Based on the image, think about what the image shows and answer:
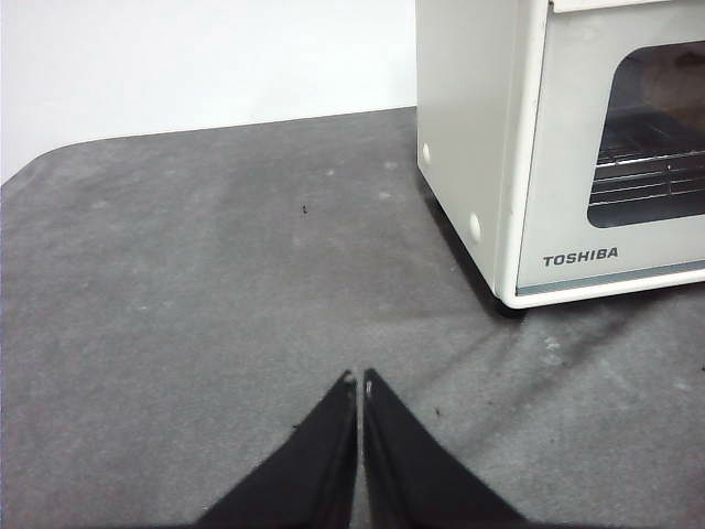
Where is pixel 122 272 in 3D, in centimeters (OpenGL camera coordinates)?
(-18.7, -0.6, -39.6)

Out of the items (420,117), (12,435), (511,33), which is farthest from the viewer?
(420,117)

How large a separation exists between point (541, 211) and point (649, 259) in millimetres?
78

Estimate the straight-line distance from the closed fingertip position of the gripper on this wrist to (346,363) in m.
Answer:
0.16

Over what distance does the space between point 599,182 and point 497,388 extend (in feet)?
0.39

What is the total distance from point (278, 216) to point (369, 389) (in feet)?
1.19

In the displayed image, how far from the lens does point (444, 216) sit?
16.89 inches

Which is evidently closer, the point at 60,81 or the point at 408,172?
the point at 408,172

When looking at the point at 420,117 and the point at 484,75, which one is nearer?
the point at 484,75

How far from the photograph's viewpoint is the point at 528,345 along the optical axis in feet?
0.96

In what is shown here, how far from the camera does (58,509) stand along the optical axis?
0.23m

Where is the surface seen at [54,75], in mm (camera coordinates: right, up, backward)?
(-385, 239, -631)

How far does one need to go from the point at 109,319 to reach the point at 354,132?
384 millimetres

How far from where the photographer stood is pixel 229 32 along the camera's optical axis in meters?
0.62

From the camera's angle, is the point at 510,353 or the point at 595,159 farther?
the point at 510,353

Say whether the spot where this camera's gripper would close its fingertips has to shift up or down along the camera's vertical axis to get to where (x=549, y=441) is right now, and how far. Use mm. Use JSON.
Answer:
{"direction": "down", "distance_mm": 57}

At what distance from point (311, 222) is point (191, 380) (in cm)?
19.1

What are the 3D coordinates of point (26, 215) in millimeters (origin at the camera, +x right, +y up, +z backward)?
(-333, 50, -501)

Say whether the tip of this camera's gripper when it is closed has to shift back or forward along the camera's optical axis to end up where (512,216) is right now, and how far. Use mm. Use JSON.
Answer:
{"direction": "forward", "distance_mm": 116}

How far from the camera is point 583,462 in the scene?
0.746ft

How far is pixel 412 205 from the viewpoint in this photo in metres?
0.45

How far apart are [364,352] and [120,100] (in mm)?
546

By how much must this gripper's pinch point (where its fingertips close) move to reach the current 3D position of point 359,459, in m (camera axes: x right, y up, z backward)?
(0.000, -0.035, -0.027)

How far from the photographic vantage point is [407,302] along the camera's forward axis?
0.34m

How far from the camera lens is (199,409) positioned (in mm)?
272

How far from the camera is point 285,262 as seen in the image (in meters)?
0.39

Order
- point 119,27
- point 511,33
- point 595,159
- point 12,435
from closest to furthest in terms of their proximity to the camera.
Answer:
1. point 511,33
2. point 595,159
3. point 12,435
4. point 119,27
